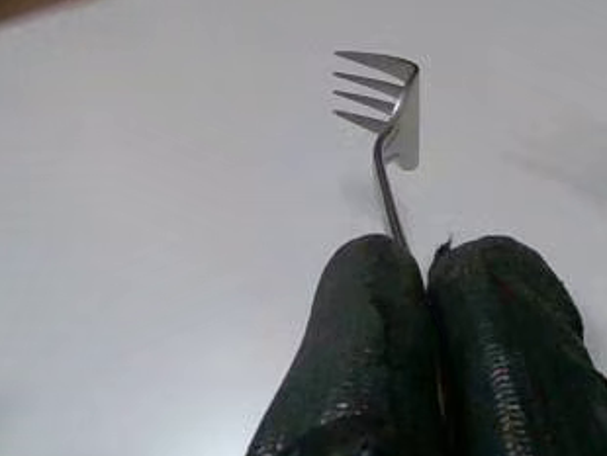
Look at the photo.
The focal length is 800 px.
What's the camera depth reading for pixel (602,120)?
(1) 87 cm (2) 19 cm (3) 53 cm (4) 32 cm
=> 4
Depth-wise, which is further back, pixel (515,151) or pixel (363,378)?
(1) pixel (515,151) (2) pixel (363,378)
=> 1
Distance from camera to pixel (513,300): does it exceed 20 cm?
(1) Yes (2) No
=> 2
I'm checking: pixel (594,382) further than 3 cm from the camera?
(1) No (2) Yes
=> 2
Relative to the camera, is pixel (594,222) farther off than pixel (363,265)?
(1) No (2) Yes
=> 2
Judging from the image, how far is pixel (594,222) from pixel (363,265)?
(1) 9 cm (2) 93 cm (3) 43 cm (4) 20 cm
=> 4
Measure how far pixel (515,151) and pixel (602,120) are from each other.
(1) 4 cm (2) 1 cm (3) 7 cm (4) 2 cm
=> 1
